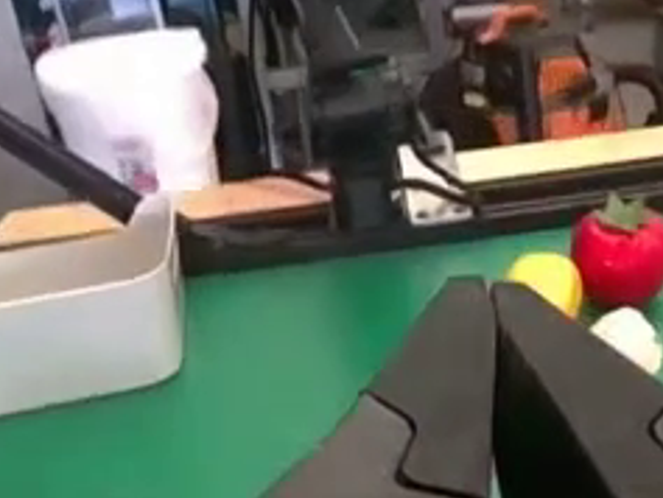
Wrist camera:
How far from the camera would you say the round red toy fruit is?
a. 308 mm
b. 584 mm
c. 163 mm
b

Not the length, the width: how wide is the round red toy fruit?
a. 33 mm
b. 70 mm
b

